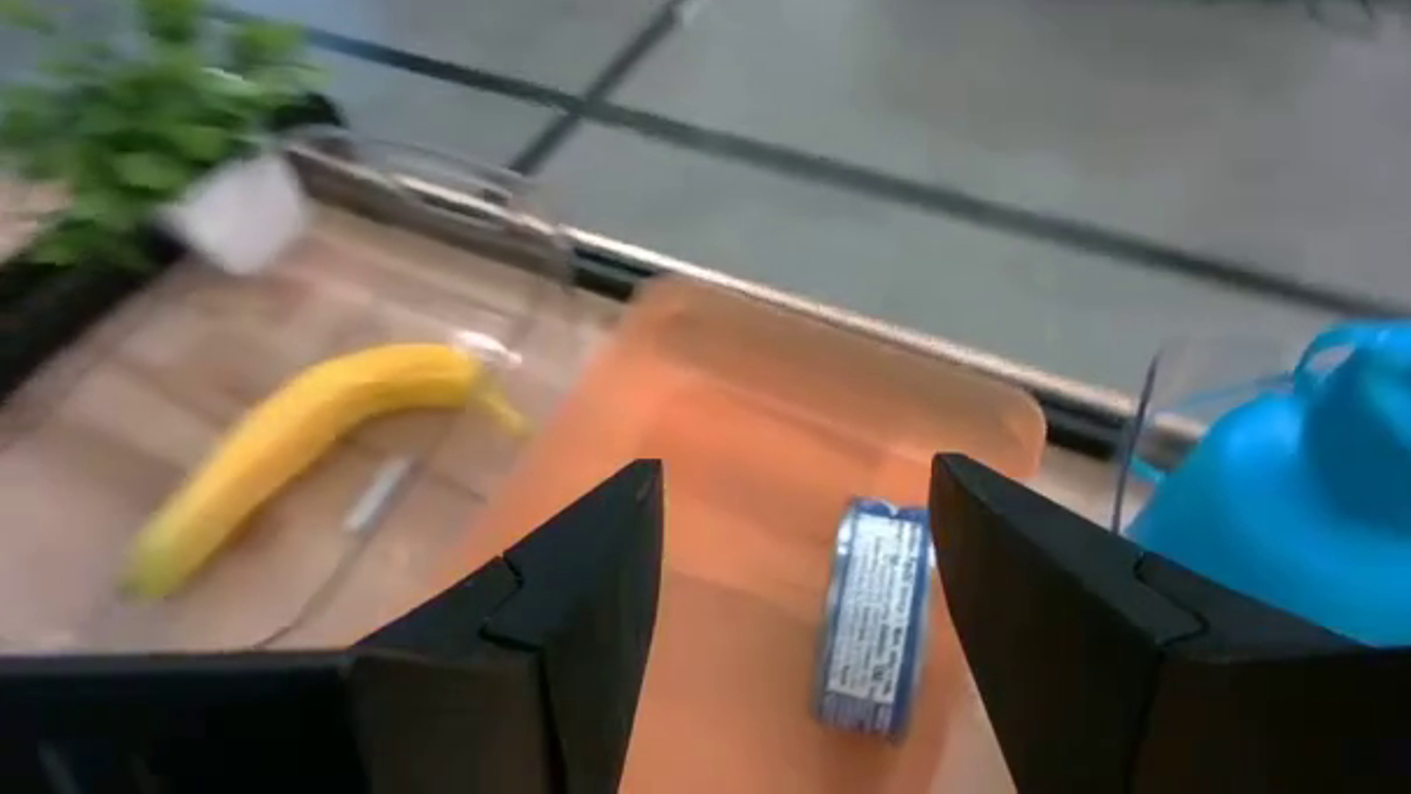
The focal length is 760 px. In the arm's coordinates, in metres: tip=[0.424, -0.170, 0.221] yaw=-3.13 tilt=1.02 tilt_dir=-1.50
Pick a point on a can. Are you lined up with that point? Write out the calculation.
Can: at (871, 641)
Where the gripper would land, going straight down: (826, 781)
Error right in the image ≈ 0.016 m
Error up in the image ≈ 0.028 m
Image right, in the arm's axes = (cos(yaw), sin(yaw)) = (cos(-3.13), sin(-3.13)) = (-1.000, -0.012)
Image up, in the arm's axes = (-sin(yaw), cos(yaw)) = (0.012, -1.000)
Move = error right × image right + error up × image up = 0.016 × (-1.000, -0.012) + 0.028 × (0.012, -1.000) = (-0.016, -0.028) m
Target = tip + move = (0.424, -0.170) + (-0.016, -0.028) = (0.408, -0.198) m
Length of the move = √((-0.016)² + (-0.028)²) = 0.032 m
Lined up (within 0.02 m)? 0.032 ≥ 0.02, so no
